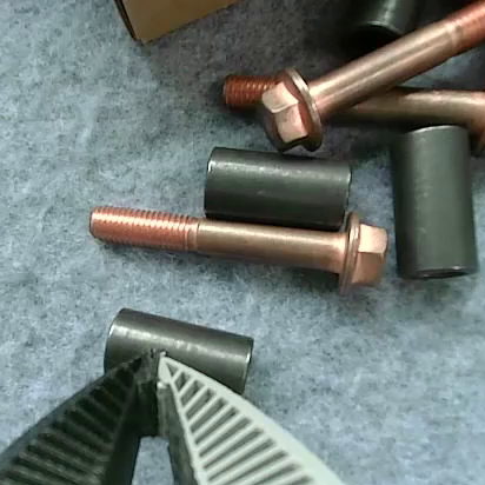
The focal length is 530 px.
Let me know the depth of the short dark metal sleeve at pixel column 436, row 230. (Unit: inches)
4.8

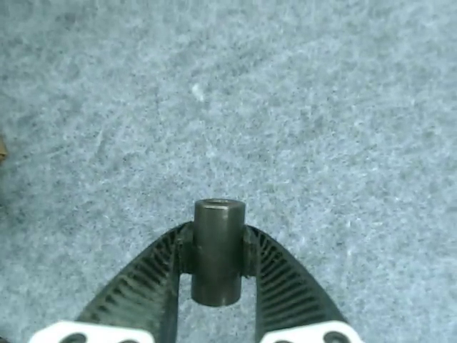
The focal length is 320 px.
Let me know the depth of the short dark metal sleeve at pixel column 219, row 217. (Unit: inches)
4.4

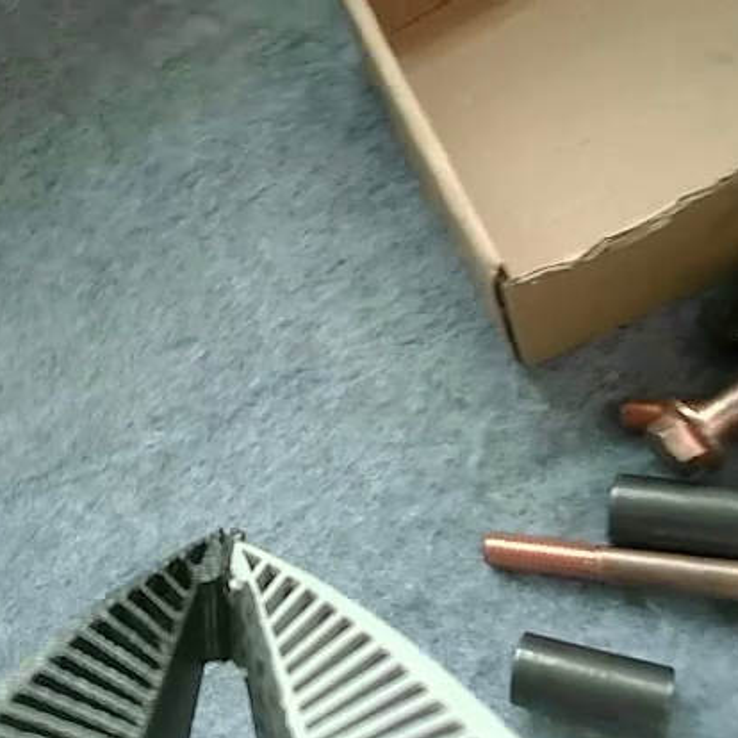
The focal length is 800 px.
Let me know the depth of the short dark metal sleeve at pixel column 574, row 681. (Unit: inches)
7.3

